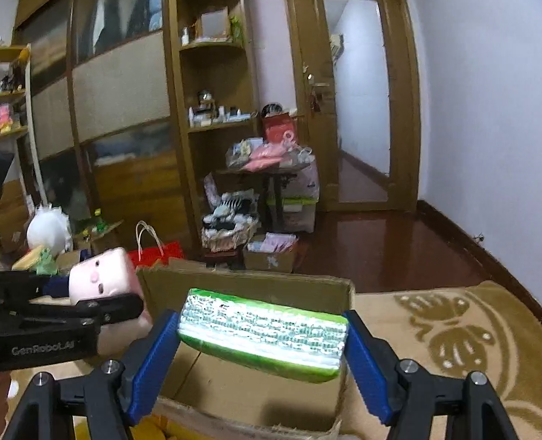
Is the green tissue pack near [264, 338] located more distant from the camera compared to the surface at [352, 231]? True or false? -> False
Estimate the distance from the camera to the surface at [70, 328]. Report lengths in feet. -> 0.3
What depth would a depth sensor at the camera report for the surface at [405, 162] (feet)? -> 5.7
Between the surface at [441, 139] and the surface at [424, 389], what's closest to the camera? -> surface at [424, 389]
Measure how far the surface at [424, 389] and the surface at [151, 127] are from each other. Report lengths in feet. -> 5.0
